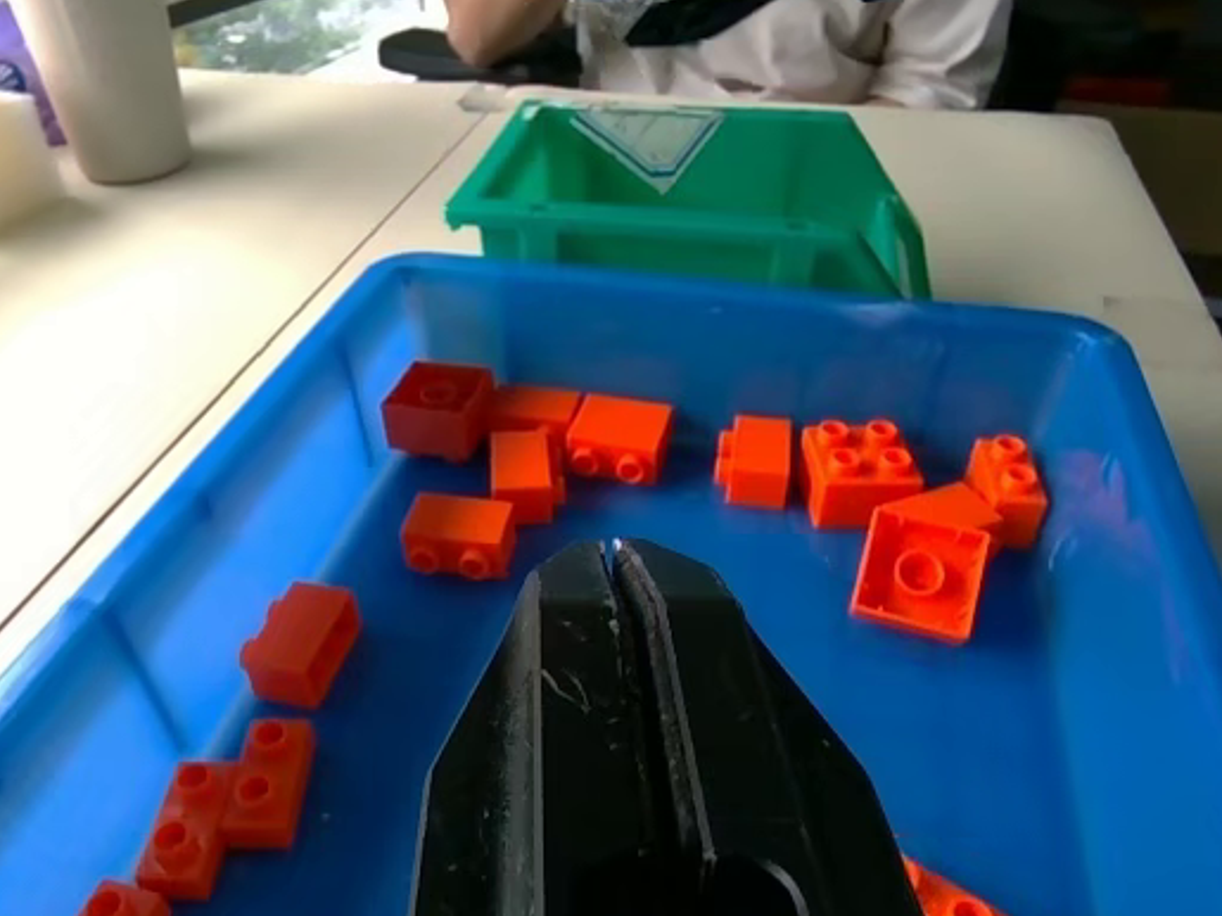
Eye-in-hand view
1. Before I do anything, I need to know how wide the bricks is.
[1] 0.9cm [2] 1.7cm [3] 0.5cm [4] 3.2cm
4
2. Looking at this photo, is the person or the bricks farther from where the picture was taken?
[1] the person [2] the bricks
1
